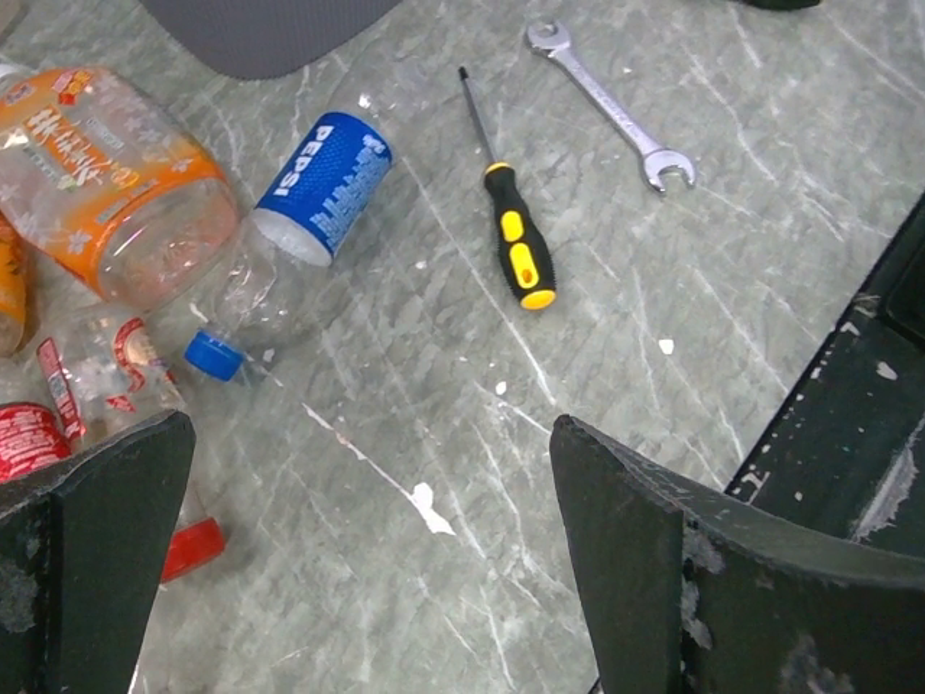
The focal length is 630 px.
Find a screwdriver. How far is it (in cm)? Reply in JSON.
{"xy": [525, 260], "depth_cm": 37.0}
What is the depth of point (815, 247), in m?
0.40
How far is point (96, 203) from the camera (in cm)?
33.9
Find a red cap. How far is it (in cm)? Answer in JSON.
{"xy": [198, 542], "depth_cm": 31.2}
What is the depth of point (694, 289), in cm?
39.4
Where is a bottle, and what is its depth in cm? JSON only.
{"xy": [109, 188], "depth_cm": 34.4}
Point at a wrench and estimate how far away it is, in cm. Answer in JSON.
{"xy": [547, 35], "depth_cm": 46.6}
